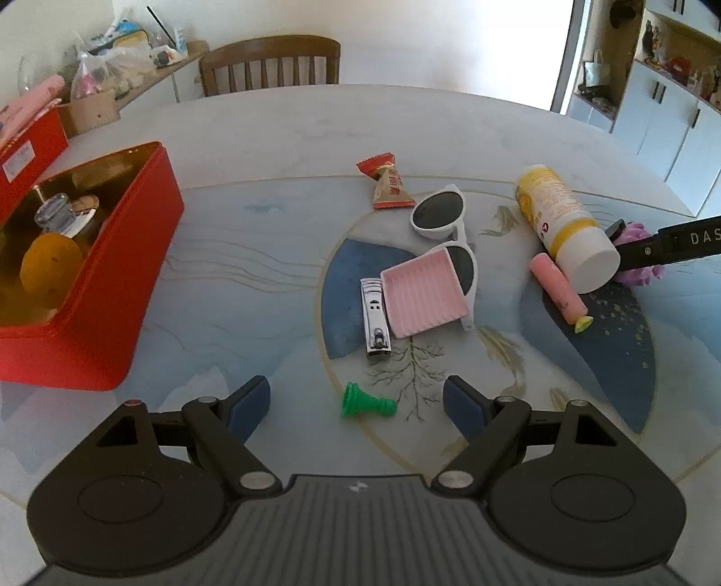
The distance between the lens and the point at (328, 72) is 873 mm.
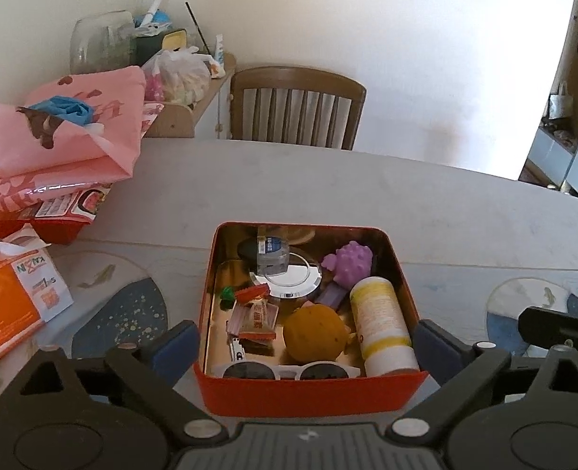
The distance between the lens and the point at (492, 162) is 1363 mm.
